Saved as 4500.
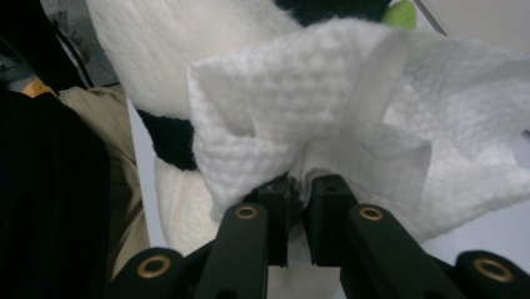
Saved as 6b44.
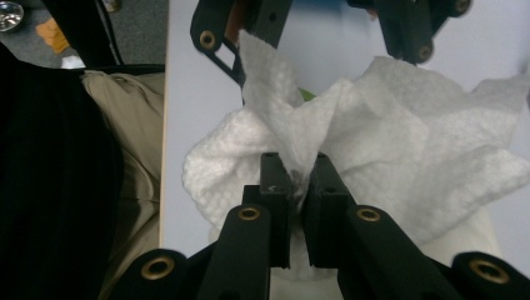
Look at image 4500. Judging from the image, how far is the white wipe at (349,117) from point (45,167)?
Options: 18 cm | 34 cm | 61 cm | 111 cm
34 cm

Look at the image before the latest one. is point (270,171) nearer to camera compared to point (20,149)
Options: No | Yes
Yes

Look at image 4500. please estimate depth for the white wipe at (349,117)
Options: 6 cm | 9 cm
9 cm

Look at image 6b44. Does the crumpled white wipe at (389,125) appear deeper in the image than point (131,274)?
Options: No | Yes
Yes

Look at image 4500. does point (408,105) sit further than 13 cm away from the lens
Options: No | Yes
No

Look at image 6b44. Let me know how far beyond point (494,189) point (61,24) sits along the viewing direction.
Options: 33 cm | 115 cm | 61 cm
33 cm

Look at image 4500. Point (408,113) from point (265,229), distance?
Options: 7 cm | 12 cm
7 cm

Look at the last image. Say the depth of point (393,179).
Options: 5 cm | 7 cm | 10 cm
10 cm

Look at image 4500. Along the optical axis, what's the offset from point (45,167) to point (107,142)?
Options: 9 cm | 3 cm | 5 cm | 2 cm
9 cm

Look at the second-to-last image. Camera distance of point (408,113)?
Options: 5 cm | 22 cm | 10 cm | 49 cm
10 cm

